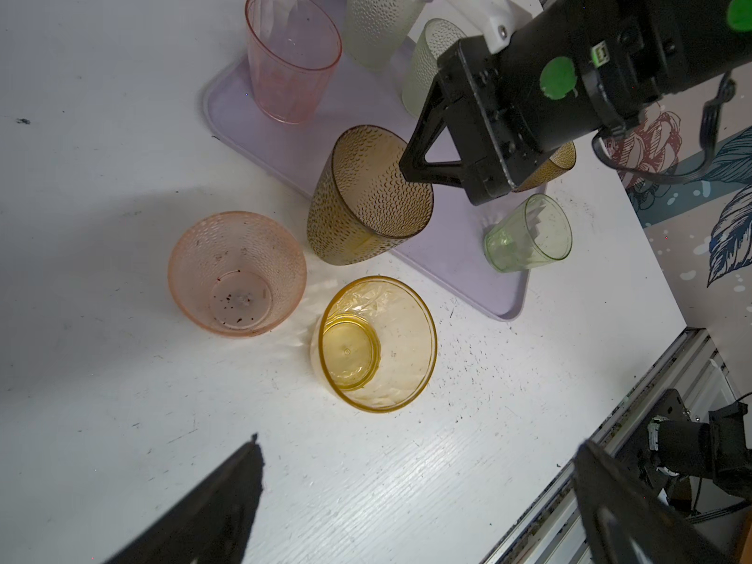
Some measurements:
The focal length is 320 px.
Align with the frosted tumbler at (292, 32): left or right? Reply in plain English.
To center on the frosted tumbler at (292, 32), the arm must translate left.
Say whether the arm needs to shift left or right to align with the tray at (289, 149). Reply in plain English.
Horizontally, the tray at (289, 149) is offset from the gripper to the left.
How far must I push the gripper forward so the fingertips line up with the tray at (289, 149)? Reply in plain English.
Ignoring sideways offset, the tray at (289, 149) is ahead of the fingertips along the gripper's pointing direction by 26.7 centimeters.
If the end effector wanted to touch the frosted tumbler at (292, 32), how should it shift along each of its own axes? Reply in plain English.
Measured from the fingertips in the gripper's frame, the frosted tumbler at (292, 32) lies 11.0 centimeters to the left, 14.3 centimeters up and 29.1 centimeters forward.
